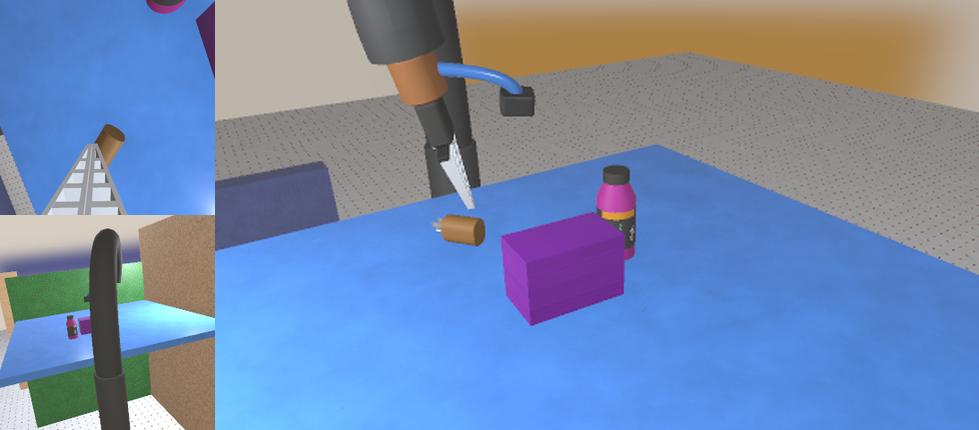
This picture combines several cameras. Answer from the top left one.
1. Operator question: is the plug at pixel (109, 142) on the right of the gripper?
Yep
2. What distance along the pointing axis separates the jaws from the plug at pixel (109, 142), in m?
Approximately 0.007 meters
